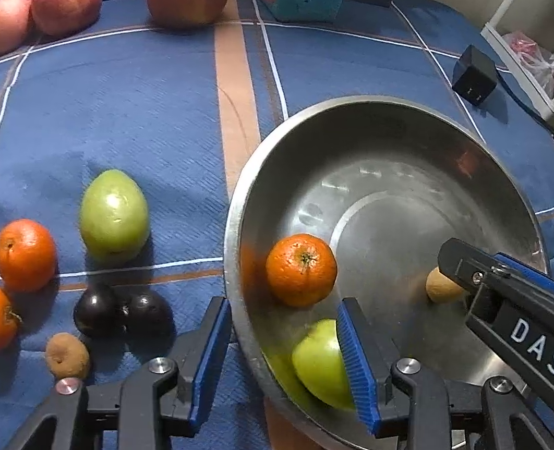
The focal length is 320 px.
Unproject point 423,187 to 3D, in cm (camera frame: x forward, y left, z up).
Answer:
(21.9, -10.9, 2.8)

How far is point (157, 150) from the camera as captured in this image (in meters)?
0.188

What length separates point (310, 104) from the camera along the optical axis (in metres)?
0.223

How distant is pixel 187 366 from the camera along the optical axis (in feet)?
0.244

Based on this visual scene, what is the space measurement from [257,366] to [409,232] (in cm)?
13.7

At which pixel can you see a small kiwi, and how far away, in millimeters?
(67, 355), 121 millimeters

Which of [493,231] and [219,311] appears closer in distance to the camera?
[219,311]

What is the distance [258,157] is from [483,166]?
17.7 cm

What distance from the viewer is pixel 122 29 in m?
0.234

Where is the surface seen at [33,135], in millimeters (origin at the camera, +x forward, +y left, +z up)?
(178, 180, 65)

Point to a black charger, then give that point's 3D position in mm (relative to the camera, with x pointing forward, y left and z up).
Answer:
(473, 81), at (260, -203, 147)

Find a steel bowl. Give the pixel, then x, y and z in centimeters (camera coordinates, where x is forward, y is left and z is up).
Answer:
(499, 177), at (20.5, -17.4, 3.7)

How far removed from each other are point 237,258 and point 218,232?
0.040 metres

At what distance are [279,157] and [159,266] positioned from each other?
89 millimetres

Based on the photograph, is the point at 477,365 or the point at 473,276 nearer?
the point at 473,276

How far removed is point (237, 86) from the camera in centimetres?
21.8

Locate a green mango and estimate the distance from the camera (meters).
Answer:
(113, 215), 0.138 meters

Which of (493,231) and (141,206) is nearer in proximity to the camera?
(141,206)

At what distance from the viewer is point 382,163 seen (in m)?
0.219

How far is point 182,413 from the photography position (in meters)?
0.062

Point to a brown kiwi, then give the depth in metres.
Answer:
(440, 284), 0.171 metres

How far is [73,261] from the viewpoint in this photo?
0.512 ft

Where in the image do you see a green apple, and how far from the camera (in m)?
(320, 366), 0.132 m
